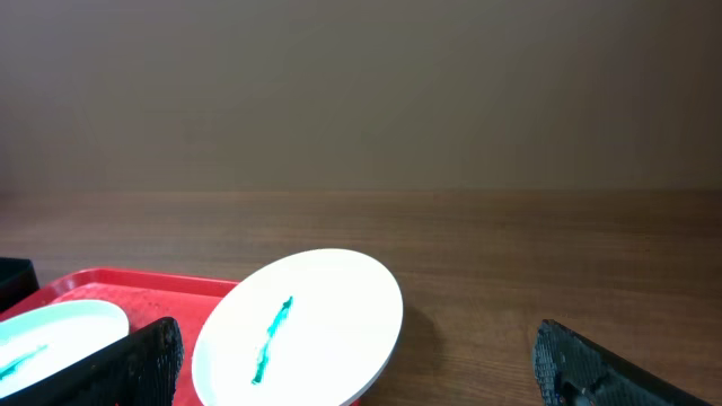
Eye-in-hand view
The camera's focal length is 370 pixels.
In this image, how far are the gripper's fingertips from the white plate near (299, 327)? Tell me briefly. The Euclidean distance from the gripper fingertips to the white plate near (299, 327) is 25.7 centimeters.
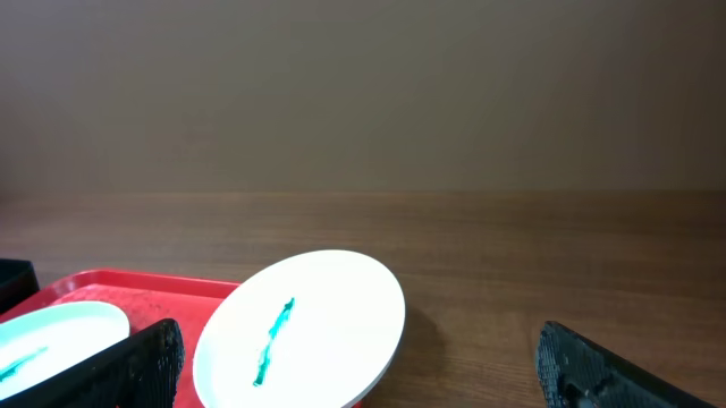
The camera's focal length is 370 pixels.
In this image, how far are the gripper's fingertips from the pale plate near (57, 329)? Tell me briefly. The Euclidean distance from the gripper fingertips to the pale plate near (57, 329) is 43.0 centimeters.
